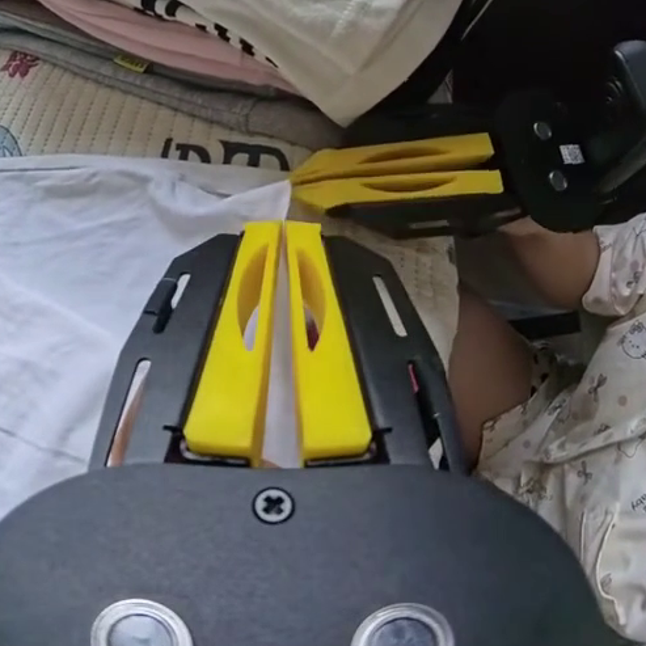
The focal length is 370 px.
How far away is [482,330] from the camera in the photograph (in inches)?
21.34

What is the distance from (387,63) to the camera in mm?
184

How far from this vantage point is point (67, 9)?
181 mm

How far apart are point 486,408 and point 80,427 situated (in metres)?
0.54

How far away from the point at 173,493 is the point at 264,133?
25.5cm

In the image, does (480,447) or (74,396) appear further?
(480,447)

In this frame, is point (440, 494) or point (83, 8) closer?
point (440, 494)

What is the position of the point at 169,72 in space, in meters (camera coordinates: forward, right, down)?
(0.228, -0.122, -0.194)

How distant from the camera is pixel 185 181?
229 millimetres

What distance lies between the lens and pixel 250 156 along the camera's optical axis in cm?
24.4

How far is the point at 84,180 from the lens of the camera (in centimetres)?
21.4

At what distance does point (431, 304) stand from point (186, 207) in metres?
0.18

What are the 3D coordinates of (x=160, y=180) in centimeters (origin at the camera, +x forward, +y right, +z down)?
(22.2, -11.2, -9.4)

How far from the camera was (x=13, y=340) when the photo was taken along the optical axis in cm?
18.2

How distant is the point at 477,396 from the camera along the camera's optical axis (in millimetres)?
546

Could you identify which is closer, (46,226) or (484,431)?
(46,226)

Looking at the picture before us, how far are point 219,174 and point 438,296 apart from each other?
0.606 ft

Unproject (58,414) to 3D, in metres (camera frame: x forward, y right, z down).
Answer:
(0.179, -0.148, 0.063)

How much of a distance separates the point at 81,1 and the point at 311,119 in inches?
9.05

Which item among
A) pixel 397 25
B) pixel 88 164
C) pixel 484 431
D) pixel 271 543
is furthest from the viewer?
pixel 484 431

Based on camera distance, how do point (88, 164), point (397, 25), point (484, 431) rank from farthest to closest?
point (484, 431)
point (88, 164)
point (397, 25)

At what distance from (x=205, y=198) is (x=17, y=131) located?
20.1 cm

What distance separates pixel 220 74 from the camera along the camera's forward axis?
0.22 m
